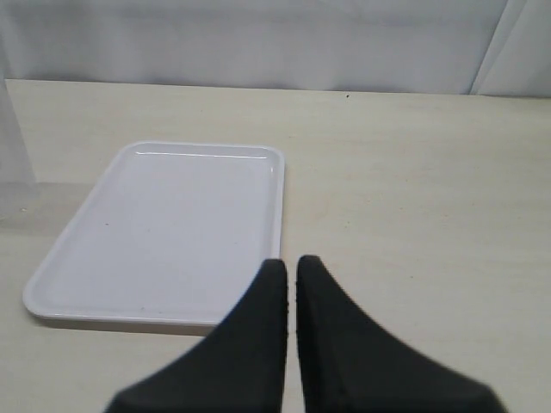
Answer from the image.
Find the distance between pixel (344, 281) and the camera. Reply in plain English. Depth: 37.3 centimetres.
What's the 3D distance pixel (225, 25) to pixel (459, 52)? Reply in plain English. approx 37.1 centimetres
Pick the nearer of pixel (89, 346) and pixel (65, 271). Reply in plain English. pixel (89, 346)
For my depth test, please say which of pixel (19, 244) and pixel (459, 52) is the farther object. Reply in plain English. Pixel (459, 52) is further away.
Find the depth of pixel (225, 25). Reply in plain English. Looks like 66.9 centimetres.
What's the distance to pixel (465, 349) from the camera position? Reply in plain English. Pixel (465, 349) sits about 32.3 centimetres away.
